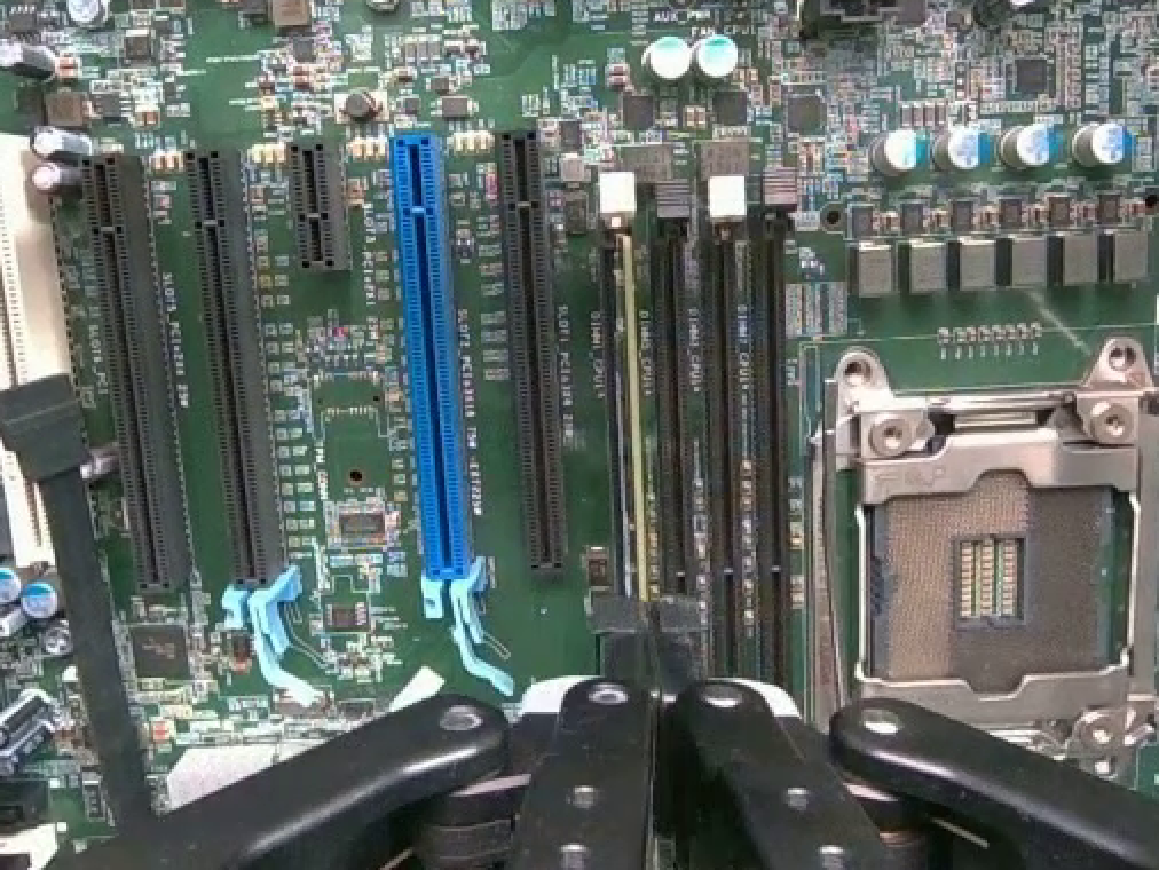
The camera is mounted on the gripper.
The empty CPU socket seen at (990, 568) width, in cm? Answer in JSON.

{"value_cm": 4.8}

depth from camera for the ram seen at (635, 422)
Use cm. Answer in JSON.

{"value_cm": 18.9}

